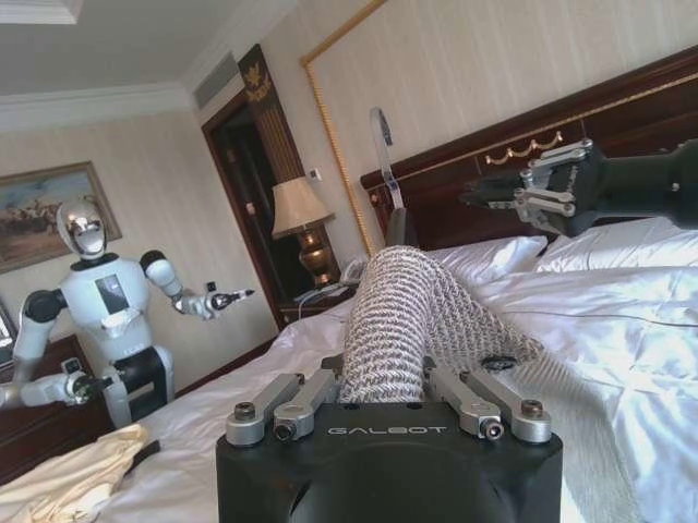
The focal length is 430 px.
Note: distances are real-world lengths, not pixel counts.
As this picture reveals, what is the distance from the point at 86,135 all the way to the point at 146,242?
2.967 ft

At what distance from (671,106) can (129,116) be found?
3.568 metres

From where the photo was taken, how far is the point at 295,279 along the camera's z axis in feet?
13.568

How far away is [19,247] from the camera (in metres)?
2.898

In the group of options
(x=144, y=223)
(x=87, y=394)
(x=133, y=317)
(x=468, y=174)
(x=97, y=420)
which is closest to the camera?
(x=87, y=394)

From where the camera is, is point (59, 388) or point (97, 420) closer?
point (59, 388)

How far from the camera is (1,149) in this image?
2.893 m

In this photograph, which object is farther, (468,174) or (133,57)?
(133,57)

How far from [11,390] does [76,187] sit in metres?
2.119

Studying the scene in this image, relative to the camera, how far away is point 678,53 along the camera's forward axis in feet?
4.563

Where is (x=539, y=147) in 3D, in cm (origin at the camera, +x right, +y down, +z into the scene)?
(80.2, -51.1, 182.0)

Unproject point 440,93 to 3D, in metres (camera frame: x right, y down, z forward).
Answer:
(0.438, -0.858, 2.105)

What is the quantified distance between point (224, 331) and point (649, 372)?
3.473 meters

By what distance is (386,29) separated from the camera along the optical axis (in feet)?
7.165

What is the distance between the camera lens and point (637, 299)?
998 mm

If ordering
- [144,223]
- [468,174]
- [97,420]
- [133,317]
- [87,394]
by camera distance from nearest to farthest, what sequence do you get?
[87,394] → [133,317] → [468,174] → [97,420] → [144,223]

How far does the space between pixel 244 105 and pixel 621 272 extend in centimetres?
291.5

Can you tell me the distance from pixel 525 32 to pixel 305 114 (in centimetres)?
147.3

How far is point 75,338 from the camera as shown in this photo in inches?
107.22

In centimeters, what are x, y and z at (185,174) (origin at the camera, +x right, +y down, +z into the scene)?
(-143.1, -80.3, 371.0)

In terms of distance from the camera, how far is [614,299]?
1.031m

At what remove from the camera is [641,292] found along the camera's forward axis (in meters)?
1.012
